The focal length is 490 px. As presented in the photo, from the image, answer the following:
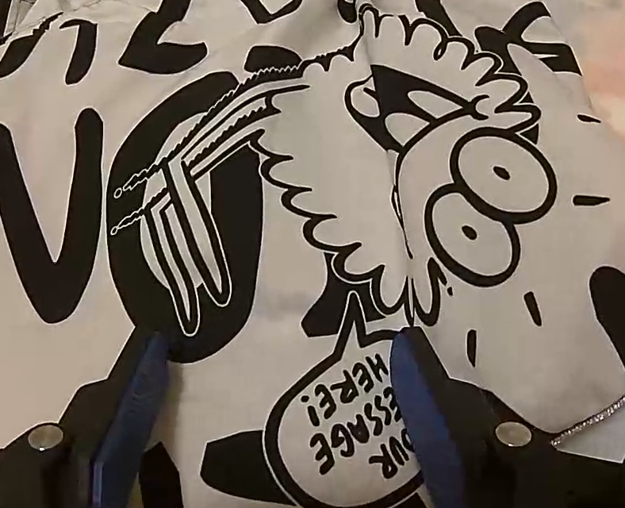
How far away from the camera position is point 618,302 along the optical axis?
12.4cm

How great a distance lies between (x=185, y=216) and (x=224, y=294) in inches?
1.21

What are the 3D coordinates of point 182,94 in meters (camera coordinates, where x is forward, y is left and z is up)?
(0.181, 0.051, 0.063)

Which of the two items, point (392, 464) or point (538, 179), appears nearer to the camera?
point (392, 464)

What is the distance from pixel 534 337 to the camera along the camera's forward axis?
0.406 feet

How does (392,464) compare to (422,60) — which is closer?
(392,464)

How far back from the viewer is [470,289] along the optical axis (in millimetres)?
133

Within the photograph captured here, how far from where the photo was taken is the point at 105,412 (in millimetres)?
87

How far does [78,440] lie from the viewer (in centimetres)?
7.9

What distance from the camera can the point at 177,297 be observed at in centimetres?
13.7

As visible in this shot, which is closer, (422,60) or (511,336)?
(511,336)

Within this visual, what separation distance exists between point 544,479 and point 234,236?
0.354 feet

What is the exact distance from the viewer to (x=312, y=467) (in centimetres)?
11.0

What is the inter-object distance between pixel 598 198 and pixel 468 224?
4.9 cm

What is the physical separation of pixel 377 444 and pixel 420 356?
0.024m

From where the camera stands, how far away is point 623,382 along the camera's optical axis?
115 millimetres

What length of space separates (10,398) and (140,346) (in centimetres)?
5.5

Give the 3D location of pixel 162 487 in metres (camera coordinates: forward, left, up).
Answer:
(0.109, 0.036, -0.059)

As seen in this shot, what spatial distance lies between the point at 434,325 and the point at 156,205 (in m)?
0.094

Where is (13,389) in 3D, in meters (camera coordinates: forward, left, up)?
(0.125, 0.089, -0.043)

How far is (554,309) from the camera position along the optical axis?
127 millimetres
